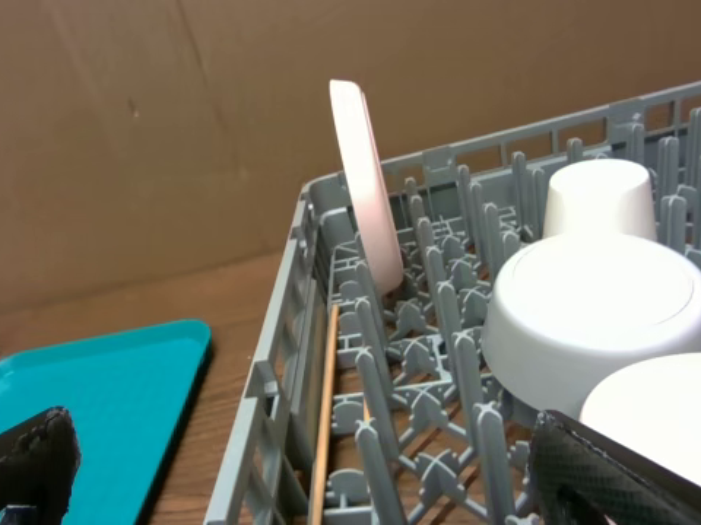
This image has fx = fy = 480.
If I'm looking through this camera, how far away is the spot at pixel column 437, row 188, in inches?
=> 21.3
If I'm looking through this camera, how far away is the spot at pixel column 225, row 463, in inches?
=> 7.9
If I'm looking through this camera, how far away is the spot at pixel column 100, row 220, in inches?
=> 24.7
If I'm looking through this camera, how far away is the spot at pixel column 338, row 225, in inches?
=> 21.7
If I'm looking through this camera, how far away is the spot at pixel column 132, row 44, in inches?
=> 20.5
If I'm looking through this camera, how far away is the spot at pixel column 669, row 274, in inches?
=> 9.8
